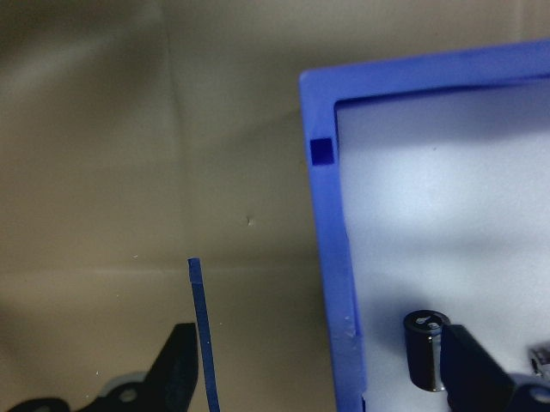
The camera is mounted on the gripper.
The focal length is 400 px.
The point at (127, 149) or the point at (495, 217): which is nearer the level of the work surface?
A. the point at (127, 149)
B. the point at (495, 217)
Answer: A. the point at (127, 149)
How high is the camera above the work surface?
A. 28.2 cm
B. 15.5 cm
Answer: A. 28.2 cm
